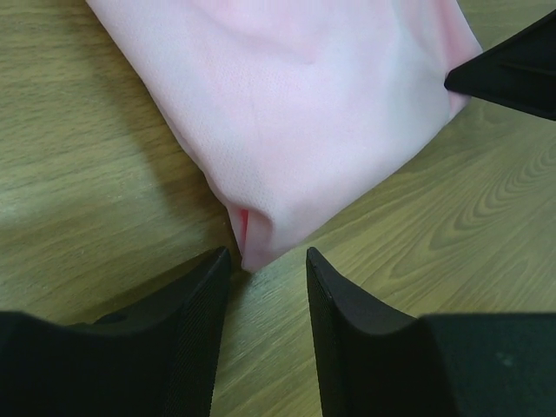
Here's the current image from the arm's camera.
L/R of the pink cloth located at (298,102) w.r.t. gripper:
right
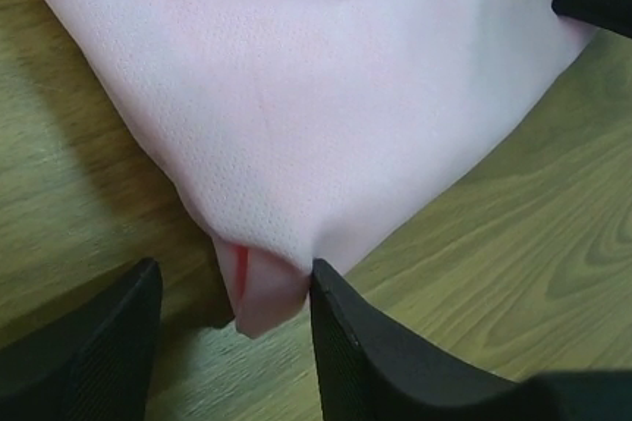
L/R of the pink cloth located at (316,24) w.r.t. gripper:
right
